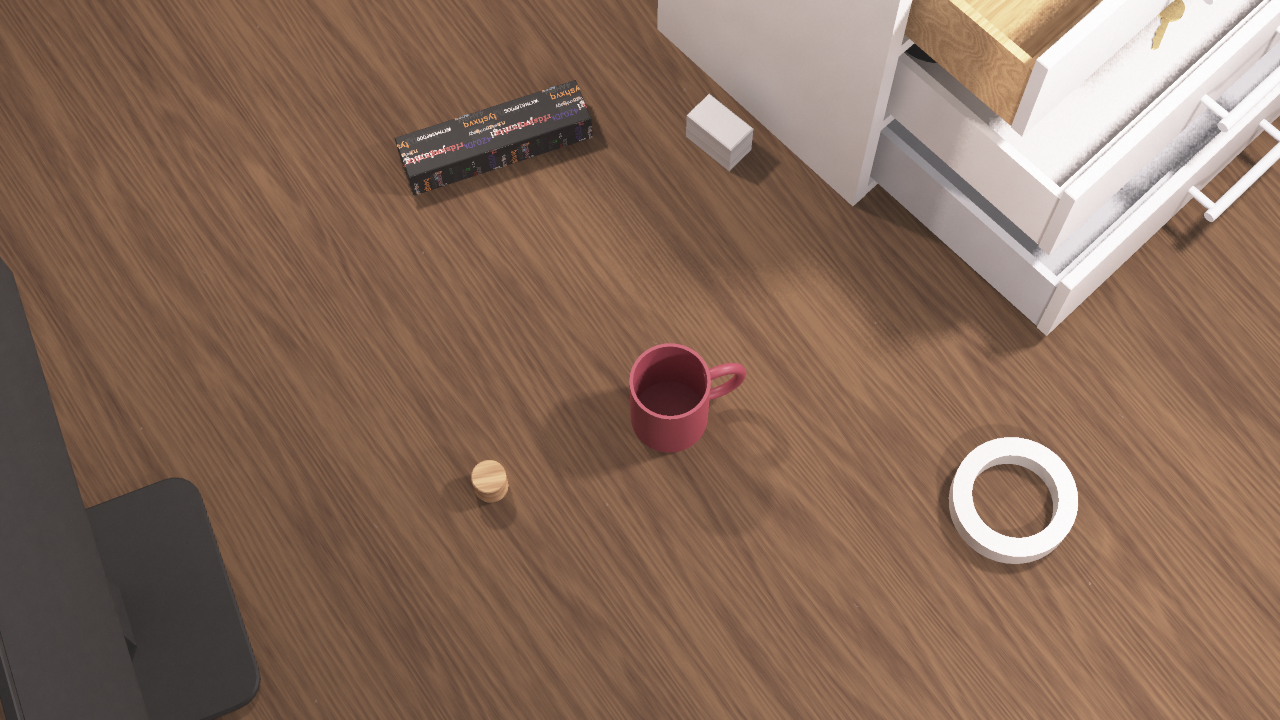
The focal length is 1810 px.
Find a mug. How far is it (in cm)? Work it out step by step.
Location: (674, 393)
Opposite edges: (638, 437), (700, 356)
Size in pixels = √((700 − 638)² + (437 − 356)²) = 102 px
Physical size ≈ 9.2 cm
Depth = focal length × physical size ÷ size in pixels = 1810 × 9.2 ÷ 102 = 163.3 cm
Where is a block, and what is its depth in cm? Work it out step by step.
Location: (719, 132)
Opposite edges: (692, 110), (745, 153)
Size in pixels = √((745 − 692)² + (153 − 110)²) = 68 px
Physical size ≈ 6.4 cm
Depth = focal length × physical size ÷ size in pixels = 1810 × 6.4 ÷ 68 = 170.4 cm
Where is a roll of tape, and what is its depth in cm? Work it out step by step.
Location: (1035, 463)
Opposite edges: (958, 469), (1068, 532)
Size in pixels = √((1068 − 958)² + (532 − 469)²) = 127 px
Physical size ≈ 10.9 cm
Depth = focal length × physical size ÷ size in pixels = 1810 × 10.9 ÷ 127 = 155.3 cm
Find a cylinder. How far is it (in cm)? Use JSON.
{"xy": [489, 481], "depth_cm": 158.8}
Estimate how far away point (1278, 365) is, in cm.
165.5
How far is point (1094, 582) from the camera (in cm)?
158.1
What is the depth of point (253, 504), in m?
1.612
